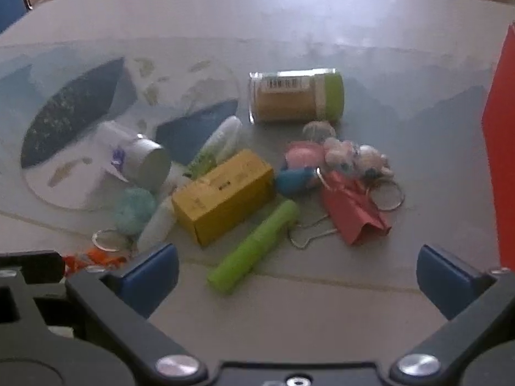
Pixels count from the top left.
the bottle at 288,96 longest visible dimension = 8cm.
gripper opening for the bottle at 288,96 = 4cm.
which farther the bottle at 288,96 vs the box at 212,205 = The bottle.
